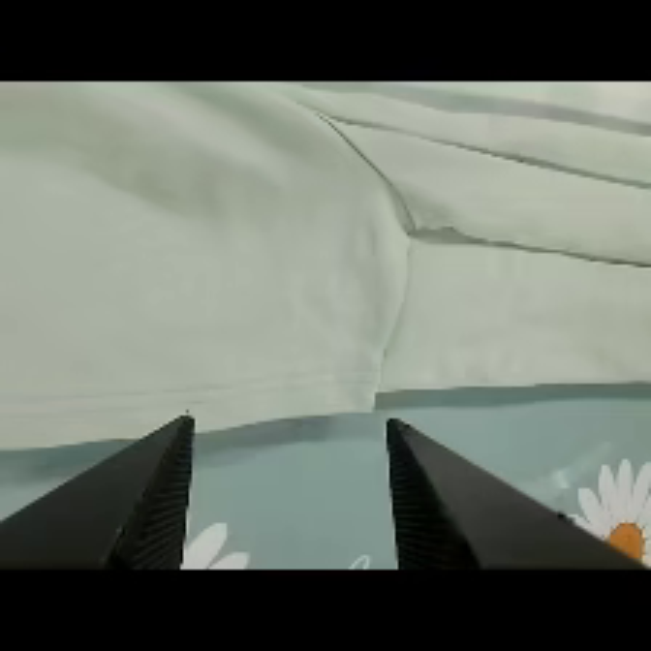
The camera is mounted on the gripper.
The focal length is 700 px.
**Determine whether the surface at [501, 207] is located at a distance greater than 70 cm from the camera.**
no

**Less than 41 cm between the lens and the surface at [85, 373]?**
yes

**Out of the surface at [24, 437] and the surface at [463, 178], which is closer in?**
surface at [24, 437]

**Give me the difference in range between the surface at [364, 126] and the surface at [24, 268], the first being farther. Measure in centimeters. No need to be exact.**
7

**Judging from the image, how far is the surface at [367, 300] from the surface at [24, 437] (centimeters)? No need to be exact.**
18

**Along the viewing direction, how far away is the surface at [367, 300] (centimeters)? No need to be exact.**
37

